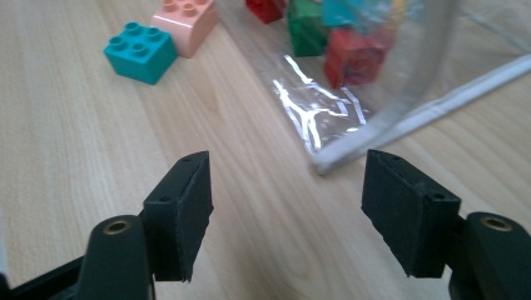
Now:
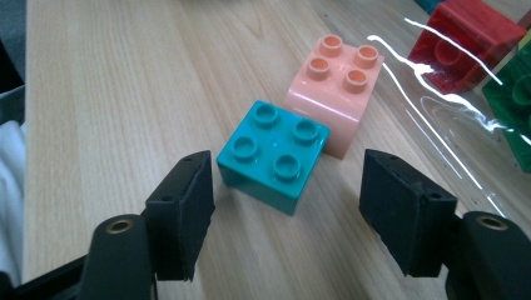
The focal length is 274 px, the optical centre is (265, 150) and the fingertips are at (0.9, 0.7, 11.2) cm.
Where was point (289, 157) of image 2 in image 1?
[141, 44]
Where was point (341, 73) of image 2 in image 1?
[181, 5]
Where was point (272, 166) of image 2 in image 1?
[131, 49]
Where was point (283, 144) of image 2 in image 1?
[141, 41]
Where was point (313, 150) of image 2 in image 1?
[158, 43]
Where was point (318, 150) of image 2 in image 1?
[161, 43]
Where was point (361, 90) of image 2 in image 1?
[193, 14]
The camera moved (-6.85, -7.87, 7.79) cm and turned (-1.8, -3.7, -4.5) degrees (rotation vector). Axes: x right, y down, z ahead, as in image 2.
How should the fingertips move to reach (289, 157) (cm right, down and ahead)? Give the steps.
In image 1: (141, 44)
Lens distortion: small
With the camera's turn undone = (141, 44) rotated by (1.8, 3.7, 4.5) degrees = (169, 28)
Disparity in y = 28 - 157 = -129 px
Pixels from centre = 28 - 150 = -122 px
Depth = (focal length × move down - pixels from centre × move ahead) / disparity = (274 × (-7.87) - (-122) × 7.79) / (-129) = (-2156.38 - (-950.38)) / (-129) = -1206 / (-129) = 9.3 cm
Right of the camera = (x - centre x) × depth / focal length = (289 - 265) × 9.3 / 274 = 0.8 cm
Down from the camera = (y - centre y) × depth / focal length = (157 - 150) × 9.3 / 274 = 0.2 cm
From the fingertips = (right, down, depth) - fingertips = (0.8, 0.2, 9.3) - (0.9, 0.7, 11.2) = (-0.1, -0.5, -1.9) cm
Between the fingers? yes
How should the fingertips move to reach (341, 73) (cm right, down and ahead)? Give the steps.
In image 1: (181, 5)
Lens distortion: small
With the camera's turn undone = (181, 5) rotated by (1.8, 3.7, 4.5) degrees = (211, -9)
Disparity in x = 211 - 341 = -130 px
Pixels from centre = 211 - 265 = -54 px
Depth = (focal length × move right - pixels from centre × move ahead) / disparity = (274 × (-6.85) - (-54) × 7.79) / (-130) = (-1876.9 - (-420.66)) / (-130) = -1456.24 / (-130) = 11.2 cm
Right of the camera = (x - centre x) × depth / focal length = (341 - 265) × 11.2 / 274 = 3.1 cm
Down from the camera = (y - centre y) × depth / focal length = (73 - 150) × 11.2 / 274 = -3.1 cm
From the fingertips = (right, down, depth) - fingertips = (3.1, -3.1, 11.2) - (0.9, 0.7, 11.2) = (2.2, -3.8, 0.0) cm
Between the fingers? no
